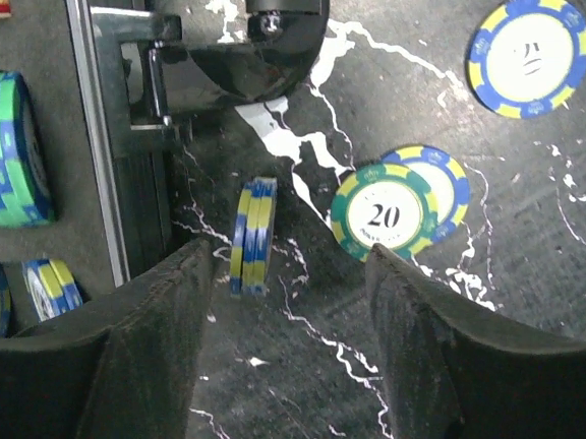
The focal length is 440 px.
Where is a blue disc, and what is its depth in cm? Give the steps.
Pixel: (528, 63)
Opposite edges: (480, 26), (578, 85)
Size in the image = √((578 − 480)² + (85 − 26)²) = 114 px
Actual size ≈ 4.0 cm
Depth = focal length × actual size / size in the image = 440 × 4.0 / 114 = 15.4 cm
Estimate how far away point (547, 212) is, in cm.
16.7
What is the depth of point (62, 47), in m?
0.102
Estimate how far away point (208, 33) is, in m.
0.149
